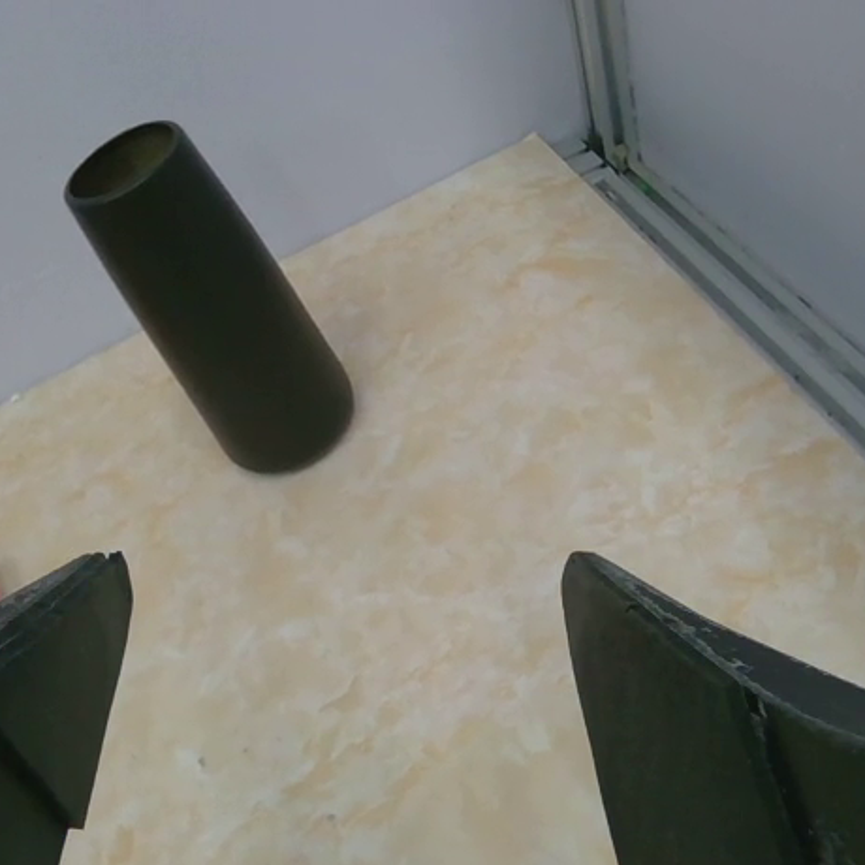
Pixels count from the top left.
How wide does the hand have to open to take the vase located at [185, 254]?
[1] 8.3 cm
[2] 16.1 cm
1

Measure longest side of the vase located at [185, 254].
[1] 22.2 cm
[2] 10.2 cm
1

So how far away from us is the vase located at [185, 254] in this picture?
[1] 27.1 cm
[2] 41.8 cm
2

